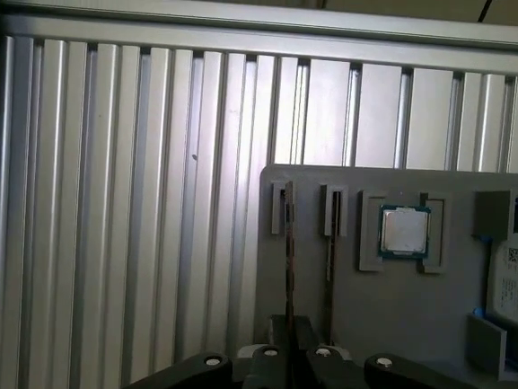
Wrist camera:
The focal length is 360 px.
Q1. If you counted objects on each side of the photo's vertical midline, which side's count, left or right, would include the square processor chip at pixel (403, 233)?
(A) right
(B) left
A1. A

Q2. If you were aiming the camera, would you swing it left or right to put the grey parts tray at pixel (405, 307) dead centre?
(A) right
(B) left
A2. A

Q3. Suppose two grippers wait at opposite side edges of the image. Which one, right or left, has the longer reach to the square processor chip at pixel (403, 233)?
(A) left
(B) right
A3. A

